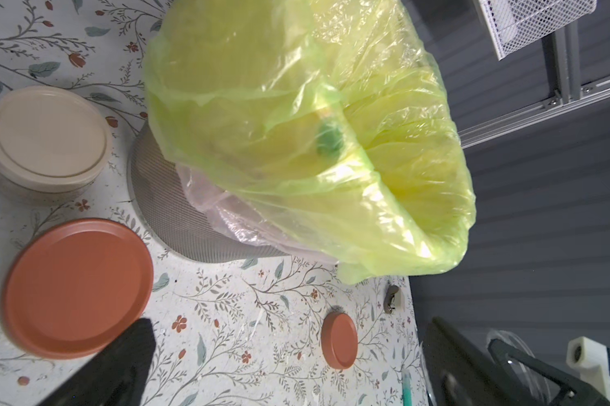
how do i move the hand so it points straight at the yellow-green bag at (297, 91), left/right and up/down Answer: Right 0.4cm / up 6.6cm
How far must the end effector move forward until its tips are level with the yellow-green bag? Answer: Around 5.1cm
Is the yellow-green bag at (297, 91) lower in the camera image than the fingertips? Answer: No
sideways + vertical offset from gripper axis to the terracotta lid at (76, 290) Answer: Left 13.2cm / down 5.0cm
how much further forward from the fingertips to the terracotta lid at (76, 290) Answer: Around 6.1cm
